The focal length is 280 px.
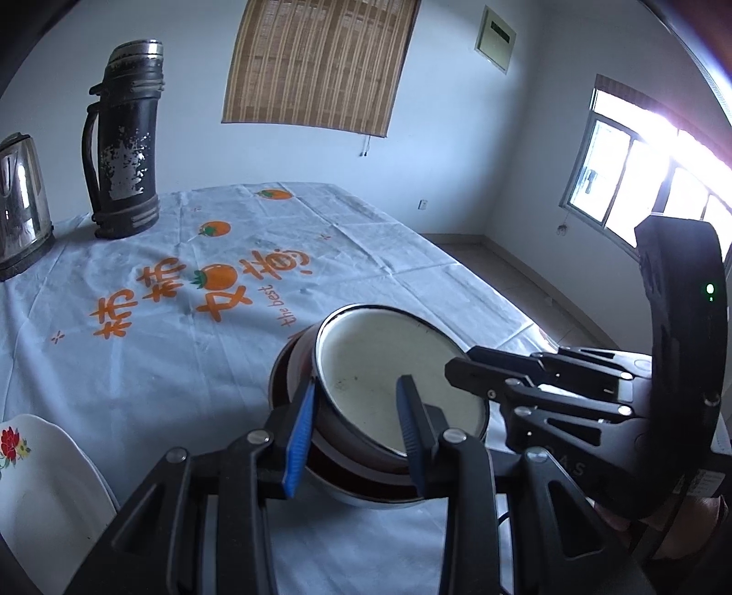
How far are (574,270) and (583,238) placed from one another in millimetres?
372

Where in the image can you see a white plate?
(40, 481)

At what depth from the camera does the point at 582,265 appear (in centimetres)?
223.5

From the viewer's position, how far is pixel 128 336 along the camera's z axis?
7.77 inches

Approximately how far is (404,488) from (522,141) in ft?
11.84

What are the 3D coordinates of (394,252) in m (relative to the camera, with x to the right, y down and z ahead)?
(0.058, -0.096, 0.439)

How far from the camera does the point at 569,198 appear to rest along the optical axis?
2.18m

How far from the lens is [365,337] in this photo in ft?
0.56

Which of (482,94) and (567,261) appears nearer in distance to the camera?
(482,94)

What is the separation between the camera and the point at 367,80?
4.674 feet

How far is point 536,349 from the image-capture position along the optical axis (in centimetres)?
31.7

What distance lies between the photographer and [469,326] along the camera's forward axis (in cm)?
32.6

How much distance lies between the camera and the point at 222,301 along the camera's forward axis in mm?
265

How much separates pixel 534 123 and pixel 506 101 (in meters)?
0.51

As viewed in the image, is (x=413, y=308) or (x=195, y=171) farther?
(x=195, y=171)

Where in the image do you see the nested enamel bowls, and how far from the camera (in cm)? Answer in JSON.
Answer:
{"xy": [389, 379], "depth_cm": 17.1}

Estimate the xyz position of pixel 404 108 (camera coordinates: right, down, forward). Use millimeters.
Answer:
(351, -1546, 1686)

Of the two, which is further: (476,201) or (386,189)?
(476,201)

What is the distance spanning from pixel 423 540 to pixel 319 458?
100mm
